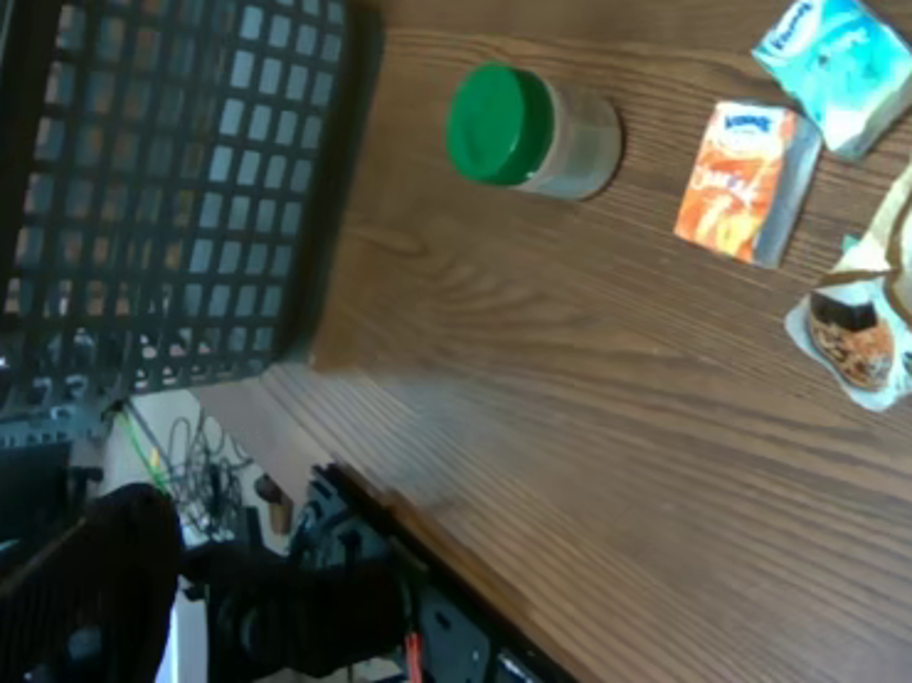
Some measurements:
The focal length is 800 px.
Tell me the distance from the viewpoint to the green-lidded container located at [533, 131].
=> 42.5 cm
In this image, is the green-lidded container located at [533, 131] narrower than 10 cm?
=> Yes
